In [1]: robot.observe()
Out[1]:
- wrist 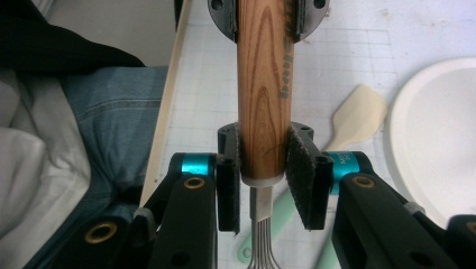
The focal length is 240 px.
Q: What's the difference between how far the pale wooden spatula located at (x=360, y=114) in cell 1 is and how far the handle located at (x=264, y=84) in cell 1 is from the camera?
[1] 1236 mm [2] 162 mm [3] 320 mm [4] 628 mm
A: [2]
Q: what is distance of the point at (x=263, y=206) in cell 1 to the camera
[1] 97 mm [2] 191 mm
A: [1]
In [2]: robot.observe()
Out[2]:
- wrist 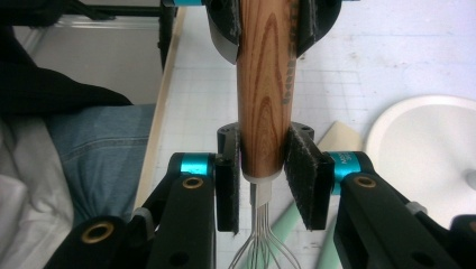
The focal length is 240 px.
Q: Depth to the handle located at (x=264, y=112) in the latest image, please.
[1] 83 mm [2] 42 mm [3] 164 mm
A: [1]
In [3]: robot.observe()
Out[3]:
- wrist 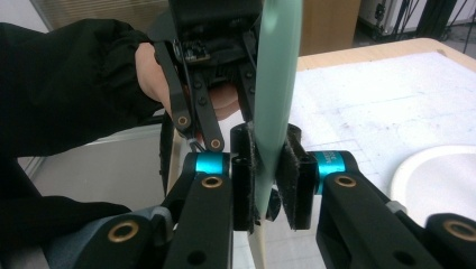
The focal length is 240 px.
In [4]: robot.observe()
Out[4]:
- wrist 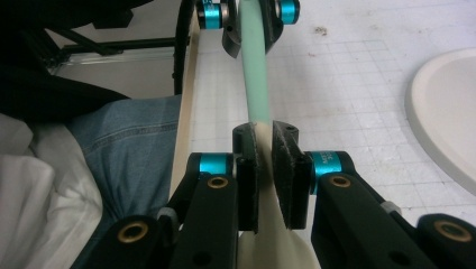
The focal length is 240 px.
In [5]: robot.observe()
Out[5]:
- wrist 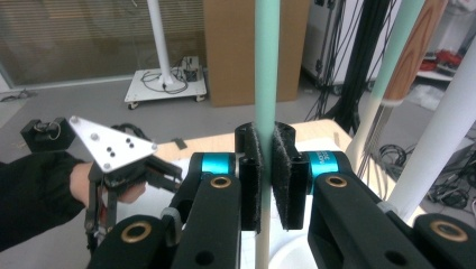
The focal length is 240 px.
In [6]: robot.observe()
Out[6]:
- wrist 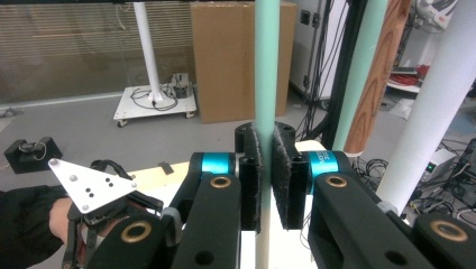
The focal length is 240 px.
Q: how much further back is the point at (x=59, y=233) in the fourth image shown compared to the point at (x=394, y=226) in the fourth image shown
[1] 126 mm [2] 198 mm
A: [2]
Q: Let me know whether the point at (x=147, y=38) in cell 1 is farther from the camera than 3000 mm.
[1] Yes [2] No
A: [2]
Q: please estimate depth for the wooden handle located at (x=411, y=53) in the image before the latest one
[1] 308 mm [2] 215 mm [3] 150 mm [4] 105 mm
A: [3]
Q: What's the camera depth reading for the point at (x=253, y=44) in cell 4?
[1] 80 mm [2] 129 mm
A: [2]
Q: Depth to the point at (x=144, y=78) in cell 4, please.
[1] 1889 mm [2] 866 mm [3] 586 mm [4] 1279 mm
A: [4]
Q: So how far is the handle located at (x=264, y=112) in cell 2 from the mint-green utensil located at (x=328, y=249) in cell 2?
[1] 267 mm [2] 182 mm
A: [2]
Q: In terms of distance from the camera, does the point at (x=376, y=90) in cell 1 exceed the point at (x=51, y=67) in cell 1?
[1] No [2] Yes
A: [1]
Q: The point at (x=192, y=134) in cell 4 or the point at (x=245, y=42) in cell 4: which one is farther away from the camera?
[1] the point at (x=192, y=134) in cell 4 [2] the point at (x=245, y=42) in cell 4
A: [1]
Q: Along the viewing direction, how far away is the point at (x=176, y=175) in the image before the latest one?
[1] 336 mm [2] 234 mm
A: [1]
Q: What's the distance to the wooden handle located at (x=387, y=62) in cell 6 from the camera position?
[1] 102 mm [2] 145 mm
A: [2]
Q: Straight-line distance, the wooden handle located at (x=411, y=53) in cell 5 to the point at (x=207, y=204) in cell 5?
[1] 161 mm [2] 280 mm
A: [1]
